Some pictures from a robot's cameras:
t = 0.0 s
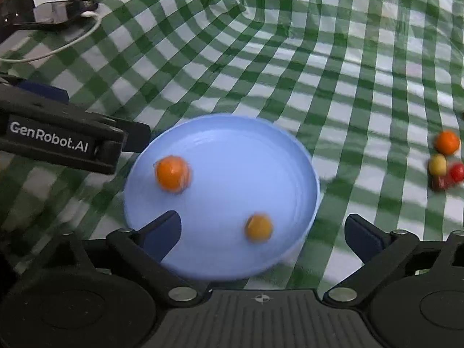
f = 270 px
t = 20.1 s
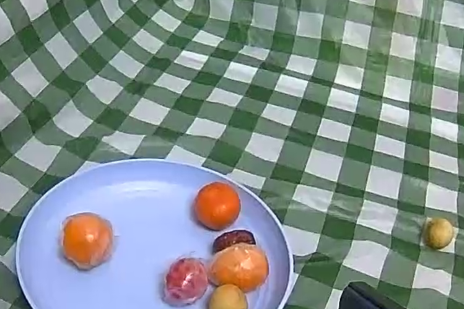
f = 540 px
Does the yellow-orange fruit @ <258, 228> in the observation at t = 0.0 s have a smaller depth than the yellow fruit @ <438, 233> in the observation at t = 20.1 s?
Yes.

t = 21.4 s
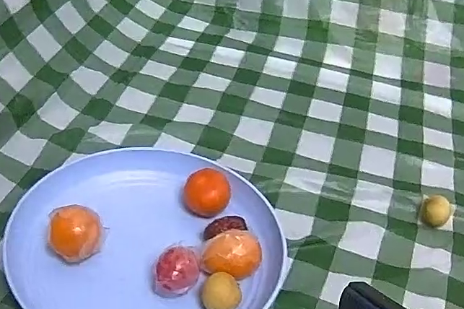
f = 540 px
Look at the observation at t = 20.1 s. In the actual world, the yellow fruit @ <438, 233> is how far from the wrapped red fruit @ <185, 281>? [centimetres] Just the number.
22.6

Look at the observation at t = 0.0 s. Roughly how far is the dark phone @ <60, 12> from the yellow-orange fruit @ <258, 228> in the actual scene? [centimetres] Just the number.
38.7

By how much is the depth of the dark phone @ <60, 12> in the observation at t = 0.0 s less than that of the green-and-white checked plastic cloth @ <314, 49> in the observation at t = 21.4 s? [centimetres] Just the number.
35.8

